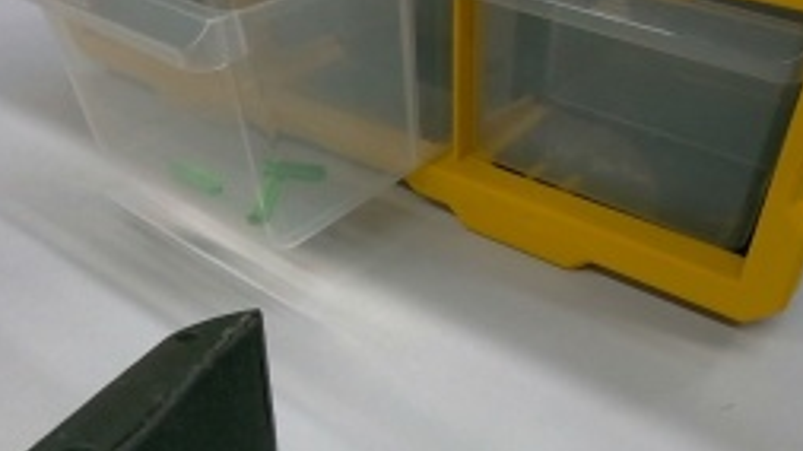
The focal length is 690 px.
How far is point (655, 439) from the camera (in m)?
0.205
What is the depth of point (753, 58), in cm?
18.7
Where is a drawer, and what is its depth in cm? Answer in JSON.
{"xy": [226, 61], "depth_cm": 17.7}
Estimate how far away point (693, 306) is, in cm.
25.1
